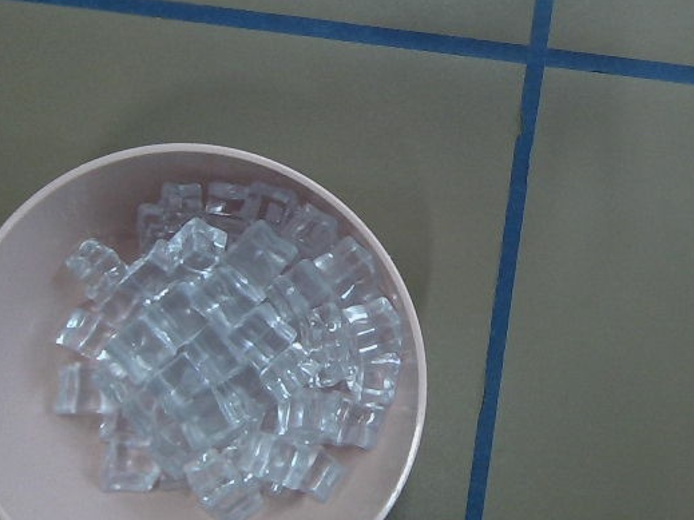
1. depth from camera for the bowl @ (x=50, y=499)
11.3 inches
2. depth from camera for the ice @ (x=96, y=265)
12.1 inches
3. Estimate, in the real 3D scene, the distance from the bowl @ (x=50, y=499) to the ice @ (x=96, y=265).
4.4 inches
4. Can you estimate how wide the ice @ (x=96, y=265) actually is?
1.0 inches
